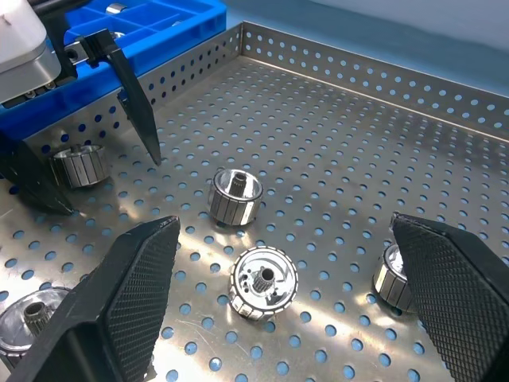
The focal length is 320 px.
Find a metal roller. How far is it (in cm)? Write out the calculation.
Pixel: (235, 192)
Opposite edges: (229, 225), (240, 170)
Span in pixels = sqrt((240 - 229)^2 + (225 - 170)^2) = 56 px
Actual span: about 4.1 cm
Depth = focal length * actual span / span in pixels = 320 * 4.1 / 56 = 23.4 cm
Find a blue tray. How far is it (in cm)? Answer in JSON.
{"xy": [157, 43], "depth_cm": 30.6}
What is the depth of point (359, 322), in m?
0.195
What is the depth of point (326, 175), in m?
0.285
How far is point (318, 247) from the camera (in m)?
0.231
